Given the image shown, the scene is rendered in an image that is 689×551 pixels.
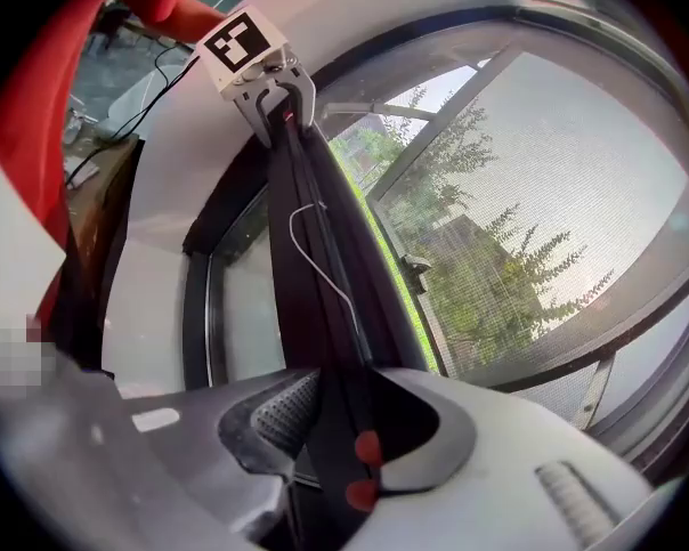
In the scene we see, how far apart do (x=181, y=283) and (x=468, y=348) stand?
953 mm

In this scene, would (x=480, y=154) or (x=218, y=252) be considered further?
(x=218, y=252)

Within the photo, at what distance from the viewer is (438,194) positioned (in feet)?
1.384

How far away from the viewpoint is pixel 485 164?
12.32 inches

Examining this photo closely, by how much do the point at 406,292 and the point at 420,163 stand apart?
39.6 centimetres

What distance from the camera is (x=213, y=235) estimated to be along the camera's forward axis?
56.7cm

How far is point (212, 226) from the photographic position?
1.753 ft

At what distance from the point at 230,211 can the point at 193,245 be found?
250mm

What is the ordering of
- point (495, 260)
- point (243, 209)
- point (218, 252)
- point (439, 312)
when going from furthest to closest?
point (218, 252) > point (243, 209) > point (439, 312) > point (495, 260)

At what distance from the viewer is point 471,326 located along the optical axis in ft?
1.142

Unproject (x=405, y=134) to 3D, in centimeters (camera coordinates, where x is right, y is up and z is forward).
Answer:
(18.3, 42.7, 42.7)

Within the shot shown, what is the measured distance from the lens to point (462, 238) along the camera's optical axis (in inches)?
14.79

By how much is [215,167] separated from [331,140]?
0.336 meters

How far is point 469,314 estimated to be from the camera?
1.165ft

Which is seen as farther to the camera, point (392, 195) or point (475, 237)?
point (392, 195)

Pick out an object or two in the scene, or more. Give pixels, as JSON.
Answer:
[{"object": "thin white cord", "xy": [309, 257]}, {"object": "bar", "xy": [323, 321]}]

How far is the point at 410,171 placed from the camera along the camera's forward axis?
490mm

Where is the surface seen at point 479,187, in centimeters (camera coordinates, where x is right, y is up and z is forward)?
(32.5, 21.4, 33.3)
